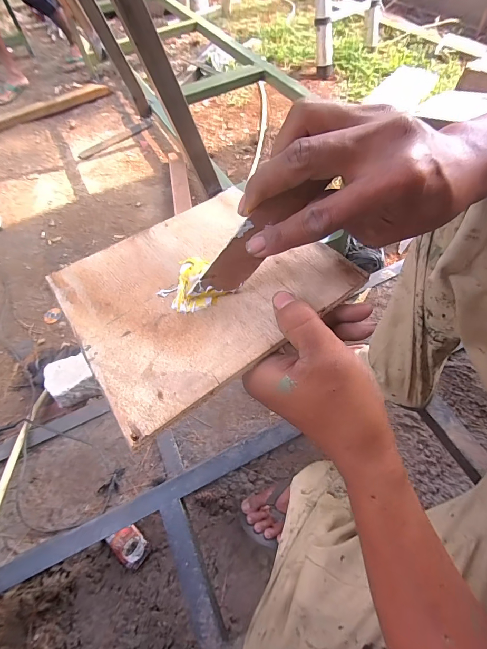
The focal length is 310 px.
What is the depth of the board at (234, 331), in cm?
23.2
